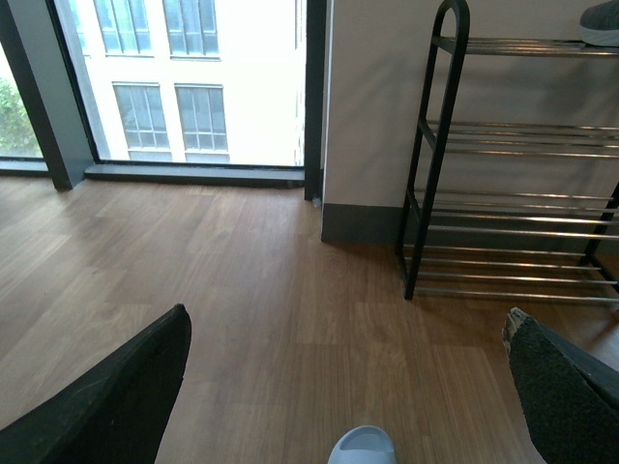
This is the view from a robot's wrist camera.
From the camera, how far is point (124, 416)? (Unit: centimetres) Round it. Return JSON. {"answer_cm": 7}
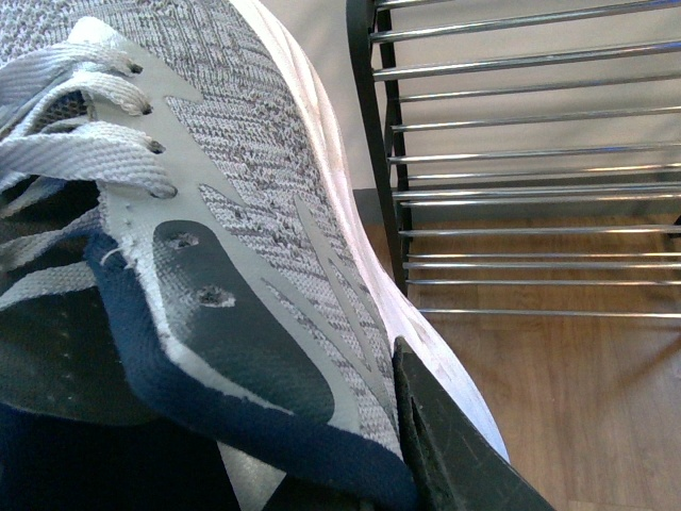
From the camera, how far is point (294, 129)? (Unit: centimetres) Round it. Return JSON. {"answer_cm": 11}
